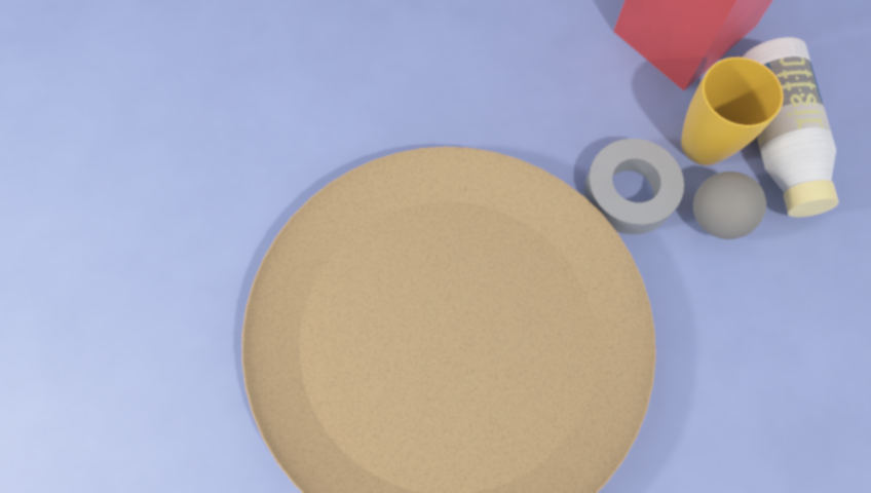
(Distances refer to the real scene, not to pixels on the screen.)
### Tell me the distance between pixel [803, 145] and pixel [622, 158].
11.1 centimeters

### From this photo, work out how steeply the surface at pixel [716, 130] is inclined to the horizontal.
88 deg

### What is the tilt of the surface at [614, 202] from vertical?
90 deg

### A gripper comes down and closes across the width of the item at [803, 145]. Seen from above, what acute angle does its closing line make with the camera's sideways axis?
5 deg

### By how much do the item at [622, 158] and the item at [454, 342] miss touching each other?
0.5 centimeters

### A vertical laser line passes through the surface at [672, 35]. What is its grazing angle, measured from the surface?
0 deg

